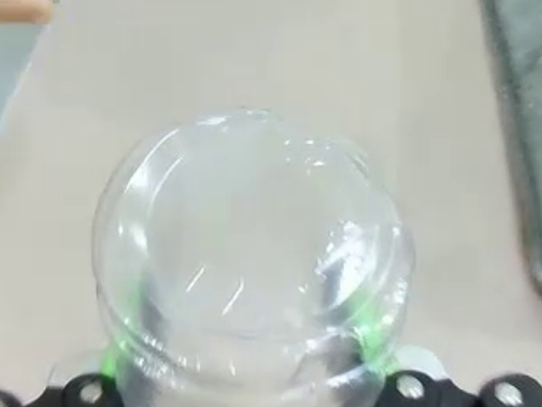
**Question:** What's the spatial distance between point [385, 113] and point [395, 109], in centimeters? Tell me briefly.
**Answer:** Straight-line distance, point [385, 113] to point [395, 109]: 0.8 cm.

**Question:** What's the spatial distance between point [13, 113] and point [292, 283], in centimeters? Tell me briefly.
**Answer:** Straight-line distance, point [13, 113] to point [292, 283]: 24.0 cm.

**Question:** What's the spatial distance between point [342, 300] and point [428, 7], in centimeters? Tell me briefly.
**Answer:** Straight-line distance, point [342, 300] to point [428, 7]: 35.3 cm.

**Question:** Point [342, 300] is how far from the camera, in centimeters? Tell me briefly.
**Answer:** Judging by eye, point [342, 300] is 11.1 cm from the camera.

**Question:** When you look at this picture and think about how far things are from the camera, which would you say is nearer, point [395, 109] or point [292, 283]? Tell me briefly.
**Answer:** Depth-wise, of point [395, 109] and point [292, 283], the nearer is point [292, 283].

